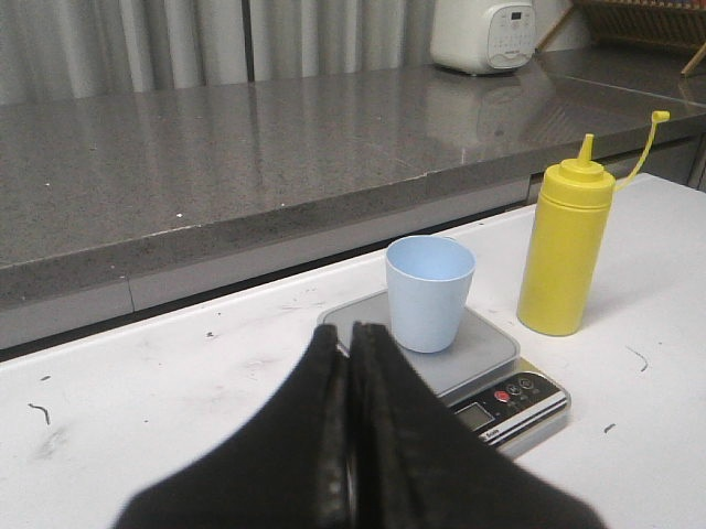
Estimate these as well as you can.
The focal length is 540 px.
Query: Suppose a toss meant for the cup hit the yellow bottle at pixel [575, 201] instead. Did it go wide to the right or left of the target, as seen by the camera?
Result: right
Query: If someone said the cup is to the right of the yellow bottle at pixel [575, 201] in this photo, would they be right?
Result: no
